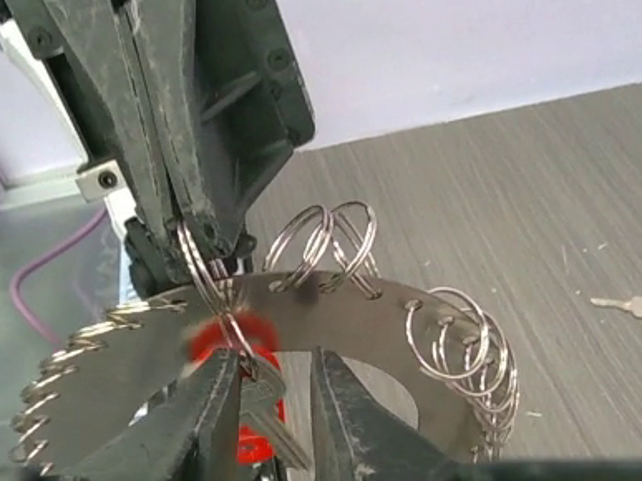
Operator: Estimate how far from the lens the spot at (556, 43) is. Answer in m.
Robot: 0.833 meters
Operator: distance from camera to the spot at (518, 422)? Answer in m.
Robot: 0.511 meters
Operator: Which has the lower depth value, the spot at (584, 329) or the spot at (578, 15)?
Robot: the spot at (584, 329)
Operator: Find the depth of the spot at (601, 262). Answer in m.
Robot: 0.621 meters
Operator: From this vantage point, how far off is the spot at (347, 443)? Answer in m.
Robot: 0.088 meters
